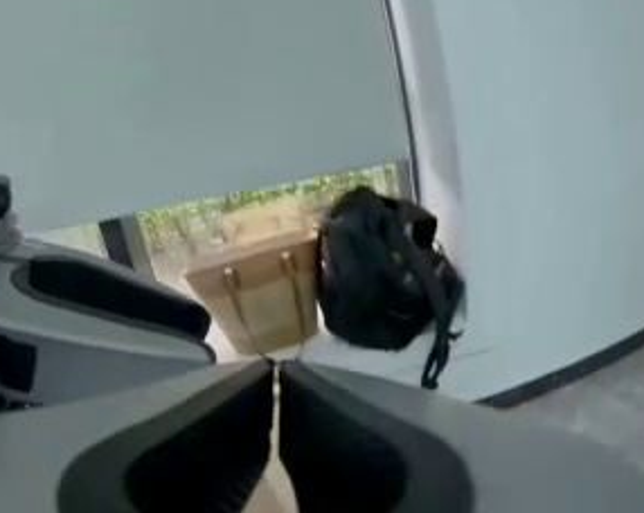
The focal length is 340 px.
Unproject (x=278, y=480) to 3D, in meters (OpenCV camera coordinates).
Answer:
(-0.052, 0.303, 0.429)

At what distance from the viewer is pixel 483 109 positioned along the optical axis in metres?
0.648

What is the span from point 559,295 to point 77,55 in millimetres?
1444

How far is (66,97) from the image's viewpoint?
688 mm

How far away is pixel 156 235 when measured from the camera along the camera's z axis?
3.268 ft

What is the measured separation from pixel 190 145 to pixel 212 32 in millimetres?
294

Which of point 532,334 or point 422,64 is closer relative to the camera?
point 422,64

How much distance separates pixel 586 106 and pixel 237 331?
1017 mm

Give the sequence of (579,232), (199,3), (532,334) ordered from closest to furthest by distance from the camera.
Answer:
1. (199,3)
2. (579,232)
3. (532,334)

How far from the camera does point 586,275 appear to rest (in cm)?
84.6

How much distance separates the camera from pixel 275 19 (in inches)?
27.46

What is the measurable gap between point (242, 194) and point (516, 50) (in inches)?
31.92

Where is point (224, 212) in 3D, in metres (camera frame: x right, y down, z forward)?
(-0.298, -0.129, 1.001)

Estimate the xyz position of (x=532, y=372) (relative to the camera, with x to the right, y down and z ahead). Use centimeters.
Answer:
(61.7, 35.6, 94.0)

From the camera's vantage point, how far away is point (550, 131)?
68.6 centimetres

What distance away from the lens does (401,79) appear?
80.5 cm

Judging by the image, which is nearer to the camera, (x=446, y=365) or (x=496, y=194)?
(x=496, y=194)

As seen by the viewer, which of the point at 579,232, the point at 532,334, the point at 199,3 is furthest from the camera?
the point at 532,334

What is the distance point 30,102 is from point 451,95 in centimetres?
108.6

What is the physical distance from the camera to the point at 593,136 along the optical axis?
2.316 feet

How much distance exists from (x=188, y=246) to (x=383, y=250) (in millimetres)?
664

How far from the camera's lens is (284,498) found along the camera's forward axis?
0.409 metres

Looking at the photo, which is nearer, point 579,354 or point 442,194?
point 442,194
